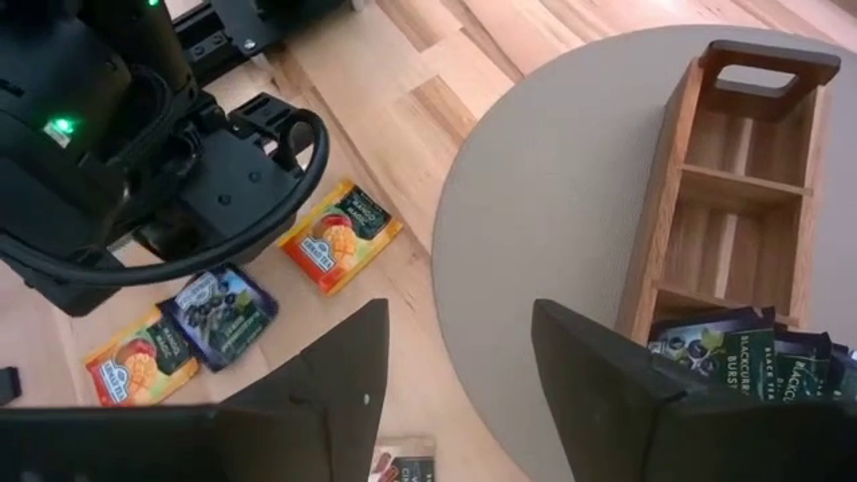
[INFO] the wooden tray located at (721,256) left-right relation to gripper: Right
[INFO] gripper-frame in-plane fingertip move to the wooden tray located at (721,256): Right: 17.9 cm, then down: 4.8 cm
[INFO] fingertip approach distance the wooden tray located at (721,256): 15.9 cm
